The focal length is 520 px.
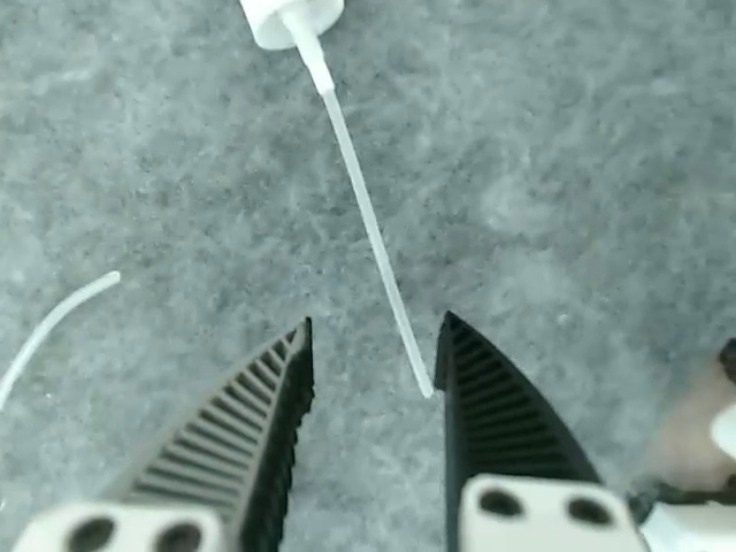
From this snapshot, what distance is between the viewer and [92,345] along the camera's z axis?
157mm

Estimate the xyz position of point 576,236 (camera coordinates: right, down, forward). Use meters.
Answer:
(0.062, -0.013, 0.154)

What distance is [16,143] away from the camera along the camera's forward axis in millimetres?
157

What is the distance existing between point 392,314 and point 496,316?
0.03 metres

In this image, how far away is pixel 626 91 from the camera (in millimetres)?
153

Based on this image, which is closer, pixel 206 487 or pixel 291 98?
pixel 206 487

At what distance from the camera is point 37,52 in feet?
0.52

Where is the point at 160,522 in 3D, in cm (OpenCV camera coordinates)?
(-2.8, 3.4, 7.2)

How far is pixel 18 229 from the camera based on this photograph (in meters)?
0.16

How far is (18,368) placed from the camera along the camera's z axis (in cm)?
15.7

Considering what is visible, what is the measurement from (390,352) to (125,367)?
8.0 centimetres

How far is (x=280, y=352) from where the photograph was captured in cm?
12.0

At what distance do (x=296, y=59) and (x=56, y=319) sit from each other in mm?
106

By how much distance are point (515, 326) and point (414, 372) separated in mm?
33

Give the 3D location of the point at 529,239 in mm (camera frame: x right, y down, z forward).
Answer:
(49, -12, 154)

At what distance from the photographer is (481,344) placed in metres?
0.12

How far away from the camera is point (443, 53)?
0.513 feet

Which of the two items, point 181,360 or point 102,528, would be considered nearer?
point 102,528

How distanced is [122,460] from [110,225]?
2.78 inches

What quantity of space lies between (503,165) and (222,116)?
3.36 inches

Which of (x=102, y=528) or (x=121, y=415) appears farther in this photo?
(x=121, y=415)
